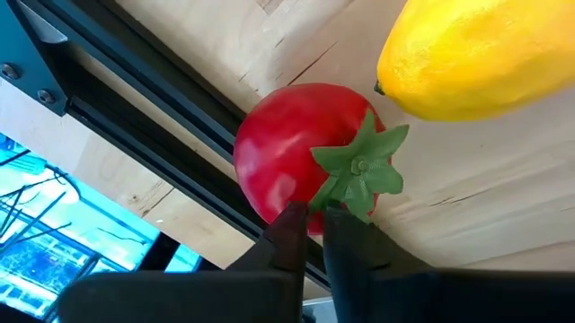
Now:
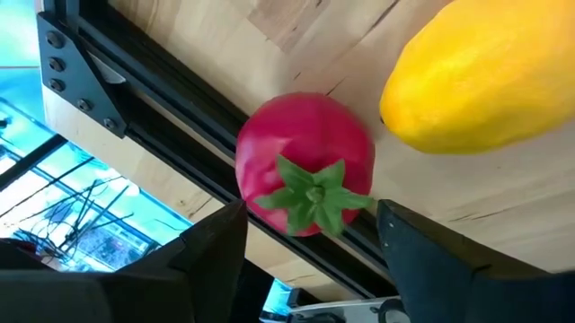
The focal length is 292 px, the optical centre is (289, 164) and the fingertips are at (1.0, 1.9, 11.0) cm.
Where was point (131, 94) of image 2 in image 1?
[75, 62]
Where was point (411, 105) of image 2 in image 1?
[423, 58]
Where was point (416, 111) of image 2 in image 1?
[429, 64]
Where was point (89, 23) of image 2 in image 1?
out of view
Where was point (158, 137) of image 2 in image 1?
[110, 116]
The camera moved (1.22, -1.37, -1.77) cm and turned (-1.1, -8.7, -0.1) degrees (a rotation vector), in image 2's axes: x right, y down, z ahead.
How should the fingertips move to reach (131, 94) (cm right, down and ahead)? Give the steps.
Match in image 1: (75, 62)
Lens distortion: small
Corrected for the turn = (75, 62) rotated by (1.1, 8.7, 0.1) degrees = (136, 65)
Parallax in y = 65 − 94 = -29 px
Pixels from centre = 65 − 164 = -99 px
Depth = (focal length × move down − pixels from centre × move ahead) / parallax = (292 × (-1.37) − (-99) × (-1.77)) / (-29) = (-400.04 − 175.23) / (-29) = -575.27 / (-29) = 19.8 cm
Right of the camera = (x − centre x) × depth / focal length = (131 − 289) × 19.8 / 292 = -10.7 cm
Down from the camera = (y − centre y) × depth / focal length = (94 − 164) × 19.8 / 292 = -4.7 cm
From the fingertips = (right, down, depth) − fingertips = (-10.7, -4.7, 19.8) − (1.0, 1.9, 11.0) = (-11.7, -6.6, 8.8) cm
Would the fingertips close on that exact spot? no
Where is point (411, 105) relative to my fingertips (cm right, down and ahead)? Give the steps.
Match in image 1: (423, 58)
Lens distortion: small
Corrected for the turn = (423, 58) rotated by (1.1, 8.7, 0.1) degrees = (483, 42)
Parallax in x = 483 − 411 = 72 px
Pixels from centre = 483 − 289 = 194 px
Depth = (focal length × move right − pixels from centre × move ahead) / parallax = (292 × 1.22 − 194 × (-1.77)) / 72 = (356.24 − (-343.38)) / 72 = 699.62 / 72 = 9.7 cm
Right of the camera = (x − centre x) × depth / focal length = (411 − 289) × 9.7 / 292 = 4.1 cm
Down from the camera = (y − centre y) × depth / focal length = (105 − 164) × 9.7 / 292 = -2.0 cm
From the fingertips = (right, down, depth) − fingertips = (4.1, -2.0, 9.7) − (1.0, 1.9, 11.0) = (3.1, -3.9, -1.3) cm
Would the fingertips close on that exact spot? no
